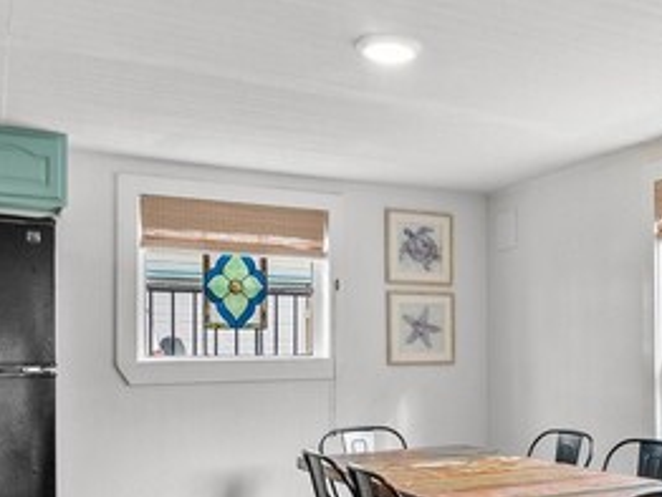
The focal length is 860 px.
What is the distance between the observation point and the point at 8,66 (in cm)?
333

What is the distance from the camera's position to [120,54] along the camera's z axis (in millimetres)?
3149

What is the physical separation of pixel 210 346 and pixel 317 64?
7.12ft

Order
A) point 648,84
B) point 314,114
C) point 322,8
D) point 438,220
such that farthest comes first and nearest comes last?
1. point 438,220
2. point 314,114
3. point 648,84
4. point 322,8

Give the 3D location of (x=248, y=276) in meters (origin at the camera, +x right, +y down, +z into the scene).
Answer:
(-0.42, 0.17, 4.98)

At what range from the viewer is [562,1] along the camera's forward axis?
245cm

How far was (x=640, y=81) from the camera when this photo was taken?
3119 mm

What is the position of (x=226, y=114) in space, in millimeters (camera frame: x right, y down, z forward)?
(-403, -539, 3870)

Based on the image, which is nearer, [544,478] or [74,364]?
[544,478]

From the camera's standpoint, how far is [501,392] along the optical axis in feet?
17.1

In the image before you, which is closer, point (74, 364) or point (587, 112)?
point (587, 112)

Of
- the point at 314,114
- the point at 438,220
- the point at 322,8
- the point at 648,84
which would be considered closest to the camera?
the point at 322,8

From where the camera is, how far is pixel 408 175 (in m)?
4.99

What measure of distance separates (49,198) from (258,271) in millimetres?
1193

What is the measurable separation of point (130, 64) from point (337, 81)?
2.27ft

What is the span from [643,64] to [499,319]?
260cm

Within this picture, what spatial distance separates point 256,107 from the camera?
3.73 m

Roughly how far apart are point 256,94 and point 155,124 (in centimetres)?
72

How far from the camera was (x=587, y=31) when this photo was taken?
8.75 ft

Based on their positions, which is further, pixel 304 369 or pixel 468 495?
pixel 304 369

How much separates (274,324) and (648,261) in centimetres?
212

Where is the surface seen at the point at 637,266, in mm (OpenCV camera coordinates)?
(1498, 75, 4071)

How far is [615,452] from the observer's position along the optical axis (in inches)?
160
